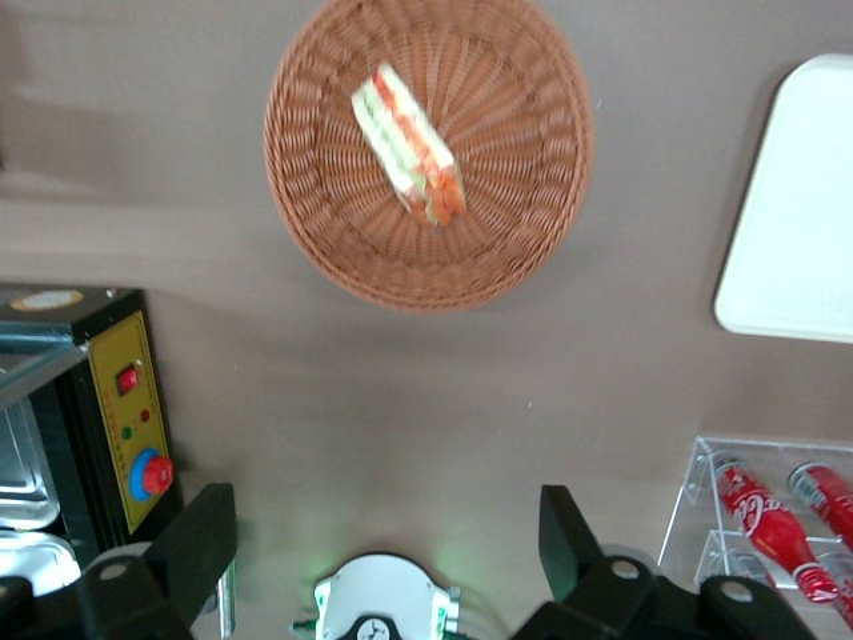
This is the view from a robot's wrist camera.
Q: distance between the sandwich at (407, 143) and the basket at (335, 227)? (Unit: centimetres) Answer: They're about 14.2 centimetres apart.
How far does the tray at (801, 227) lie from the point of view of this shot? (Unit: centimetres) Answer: About 51.8 centimetres.
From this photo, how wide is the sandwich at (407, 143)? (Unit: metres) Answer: 0.050 metres wide.
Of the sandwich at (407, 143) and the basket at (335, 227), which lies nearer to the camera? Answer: The sandwich is in front.
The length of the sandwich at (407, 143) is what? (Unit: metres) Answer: Somewhere around 0.146 metres.
